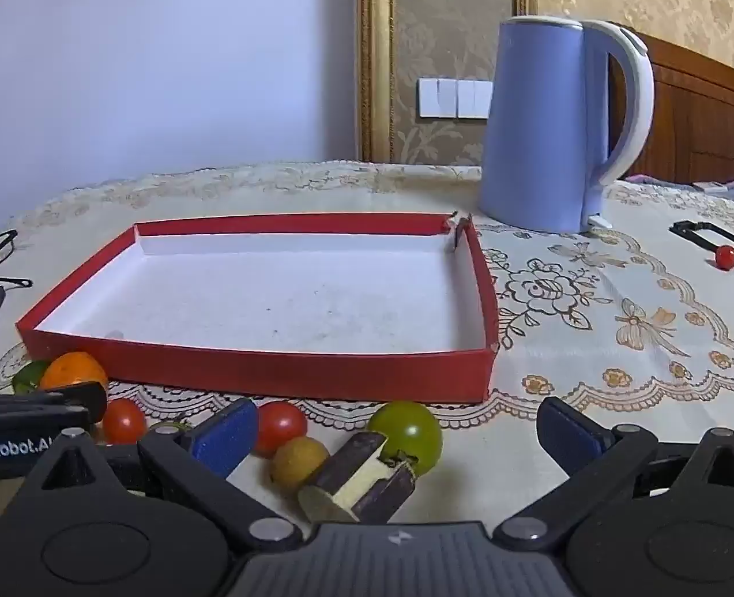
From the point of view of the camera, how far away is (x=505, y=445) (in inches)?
7.44

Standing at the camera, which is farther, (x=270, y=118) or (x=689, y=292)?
(x=270, y=118)

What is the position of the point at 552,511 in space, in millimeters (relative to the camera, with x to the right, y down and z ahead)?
(29, 34, 58)

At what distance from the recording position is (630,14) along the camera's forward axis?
0.82 metres

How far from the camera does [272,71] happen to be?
87.9 cm

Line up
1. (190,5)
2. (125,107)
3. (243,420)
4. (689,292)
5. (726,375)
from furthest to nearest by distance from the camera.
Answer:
(125,107), (190,5), (689,292), (726,375), (243,420)

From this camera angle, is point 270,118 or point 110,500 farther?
point 270,118

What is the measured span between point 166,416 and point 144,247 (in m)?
0.23

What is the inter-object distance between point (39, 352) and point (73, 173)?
94.7cm

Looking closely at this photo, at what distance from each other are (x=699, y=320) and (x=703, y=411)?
114 mm

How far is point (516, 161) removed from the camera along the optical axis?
406 mm

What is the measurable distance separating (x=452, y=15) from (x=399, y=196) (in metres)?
0.57

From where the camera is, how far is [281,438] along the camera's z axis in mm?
180

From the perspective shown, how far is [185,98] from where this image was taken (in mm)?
880

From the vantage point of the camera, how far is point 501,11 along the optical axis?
2.551 feet

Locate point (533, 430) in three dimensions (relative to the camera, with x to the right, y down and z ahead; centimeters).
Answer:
(8.1, 6.5, 19.5)

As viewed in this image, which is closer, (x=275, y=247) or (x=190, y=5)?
(x=275, y=247)

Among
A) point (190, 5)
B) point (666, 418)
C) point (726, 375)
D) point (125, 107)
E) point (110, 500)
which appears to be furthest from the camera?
point (125, 107)

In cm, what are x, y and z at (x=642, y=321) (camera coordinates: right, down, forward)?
(20.0, 1.7, 26.9)

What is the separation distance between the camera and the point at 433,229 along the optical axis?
359 mm

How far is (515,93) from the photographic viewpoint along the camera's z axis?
38.4 cm

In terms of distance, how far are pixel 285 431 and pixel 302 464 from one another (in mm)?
24

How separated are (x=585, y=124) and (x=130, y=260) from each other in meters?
0.46
